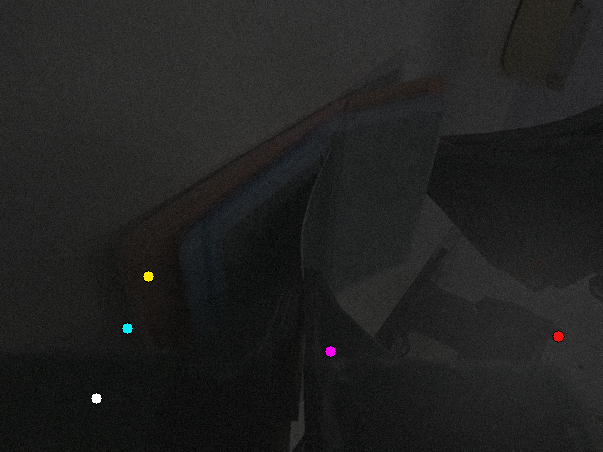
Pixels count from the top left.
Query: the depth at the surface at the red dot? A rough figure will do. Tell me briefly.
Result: Maybe 45 centimeters.
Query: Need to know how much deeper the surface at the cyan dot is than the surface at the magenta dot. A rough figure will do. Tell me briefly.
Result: It's 3 centimeters farther away.
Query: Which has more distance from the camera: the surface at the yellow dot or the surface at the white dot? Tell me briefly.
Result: Farther: the surface at the yellow dot
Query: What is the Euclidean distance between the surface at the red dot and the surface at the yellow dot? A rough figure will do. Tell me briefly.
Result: Close to 48 centimeters.
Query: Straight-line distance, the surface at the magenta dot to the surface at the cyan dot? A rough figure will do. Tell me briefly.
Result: roughly 6 centimeters
